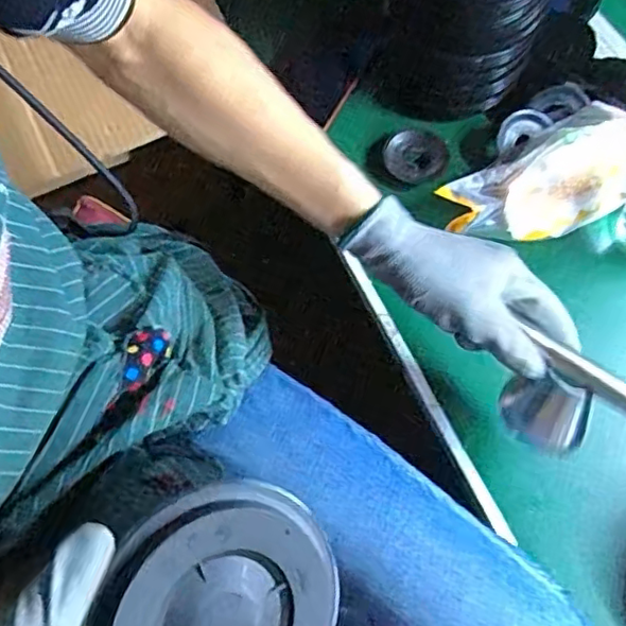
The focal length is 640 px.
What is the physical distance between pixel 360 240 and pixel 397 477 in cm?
16.0

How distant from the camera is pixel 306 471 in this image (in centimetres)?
43.2

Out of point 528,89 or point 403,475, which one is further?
point 528,89

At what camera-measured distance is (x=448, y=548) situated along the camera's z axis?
1.340ft

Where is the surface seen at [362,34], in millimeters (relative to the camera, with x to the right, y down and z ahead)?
(52, -294, 643)

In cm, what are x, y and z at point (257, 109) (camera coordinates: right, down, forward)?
(-3.5, -12.9, 39.2)

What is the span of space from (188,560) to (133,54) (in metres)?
0.278

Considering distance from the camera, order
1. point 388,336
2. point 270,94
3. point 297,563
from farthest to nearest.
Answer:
point 388,336, point 270,94, point 297,563

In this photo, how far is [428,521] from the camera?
0.418 m

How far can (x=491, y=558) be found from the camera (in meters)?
0.411

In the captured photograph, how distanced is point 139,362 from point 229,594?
161mm

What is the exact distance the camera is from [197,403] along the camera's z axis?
431mm

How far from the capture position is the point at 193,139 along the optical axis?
0.405 metres

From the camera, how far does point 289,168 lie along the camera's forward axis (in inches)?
15.90

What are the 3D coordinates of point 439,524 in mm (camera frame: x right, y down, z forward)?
(80, 131, 419)

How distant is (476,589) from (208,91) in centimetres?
33.9

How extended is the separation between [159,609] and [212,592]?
26 mm

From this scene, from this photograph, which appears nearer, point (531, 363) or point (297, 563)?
point (297, 563)

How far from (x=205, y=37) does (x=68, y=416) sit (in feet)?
0.813

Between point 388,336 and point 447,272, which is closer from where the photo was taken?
point 447,272

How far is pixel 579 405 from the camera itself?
0.430 m

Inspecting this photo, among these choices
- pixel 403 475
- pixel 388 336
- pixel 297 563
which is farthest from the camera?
pixel 388 336

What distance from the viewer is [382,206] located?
0.408m
